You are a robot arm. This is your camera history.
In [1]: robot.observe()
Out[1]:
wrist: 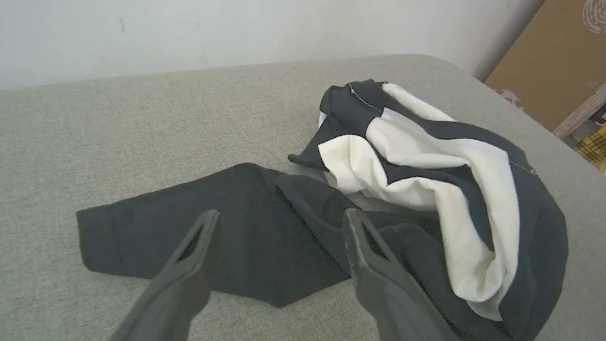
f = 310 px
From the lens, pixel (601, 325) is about 25.2 centimeters away.
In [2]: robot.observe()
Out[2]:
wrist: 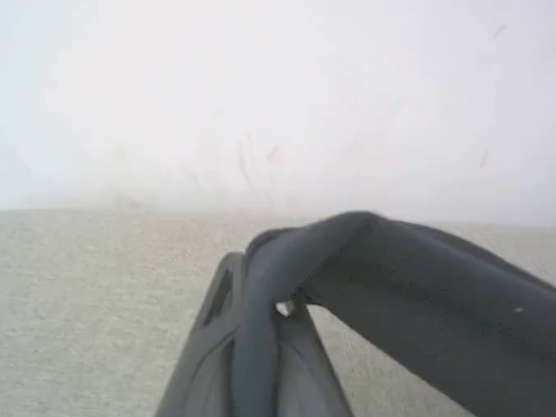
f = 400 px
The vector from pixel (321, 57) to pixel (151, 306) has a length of 27.1 centimeters.
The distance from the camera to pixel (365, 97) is 40.9 centimeters.
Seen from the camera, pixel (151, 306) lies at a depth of 27.8 centimeters.
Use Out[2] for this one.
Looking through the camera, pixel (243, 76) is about 40.9 centimeters away.
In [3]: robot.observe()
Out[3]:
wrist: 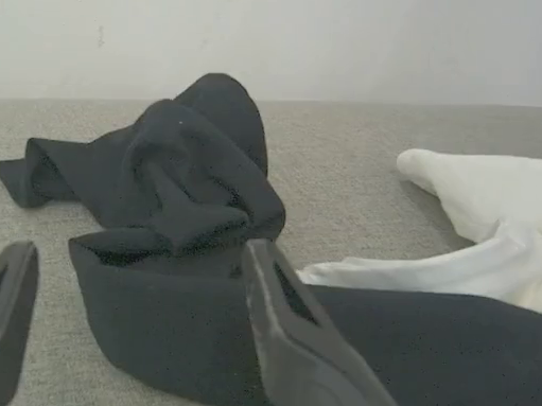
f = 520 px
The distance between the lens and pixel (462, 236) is 30.0 centimeters.
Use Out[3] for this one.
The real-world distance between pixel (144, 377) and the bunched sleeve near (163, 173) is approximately 7.6 centimeters.
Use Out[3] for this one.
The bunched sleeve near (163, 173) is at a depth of 20.2 centimeters.
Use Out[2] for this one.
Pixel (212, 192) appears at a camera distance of 49.6 centimeters.
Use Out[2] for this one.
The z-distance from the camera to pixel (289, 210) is 49.8 centimeters.
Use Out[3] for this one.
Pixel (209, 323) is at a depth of 16.4 centimeters.
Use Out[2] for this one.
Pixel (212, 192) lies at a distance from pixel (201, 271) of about 19.7 centimeters.
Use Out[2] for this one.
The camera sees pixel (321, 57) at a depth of 39.1 centimeters.
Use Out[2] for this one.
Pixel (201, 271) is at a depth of 31.1 centimeters.
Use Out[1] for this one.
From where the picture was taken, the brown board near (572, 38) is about 80.9 centimeters away.
